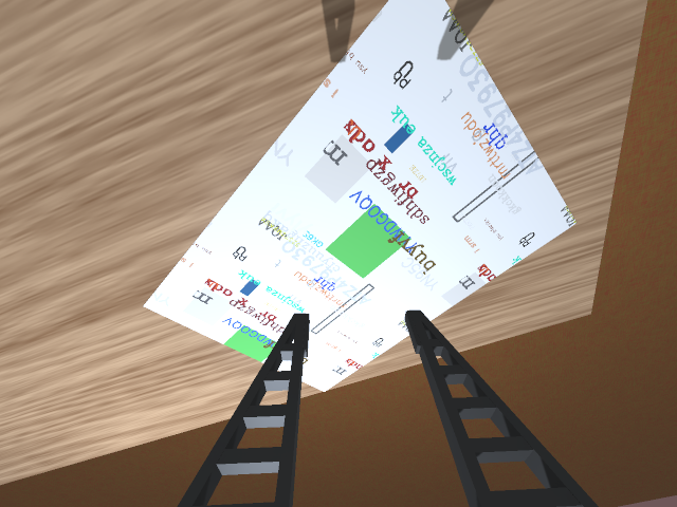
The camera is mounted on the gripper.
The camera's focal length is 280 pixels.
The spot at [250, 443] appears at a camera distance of 65 in.
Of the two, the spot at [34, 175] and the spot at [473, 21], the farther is the spot at [34, 175].
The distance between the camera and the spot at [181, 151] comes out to 7 in.
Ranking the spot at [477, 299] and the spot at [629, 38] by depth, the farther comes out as the spot at [477, 299].
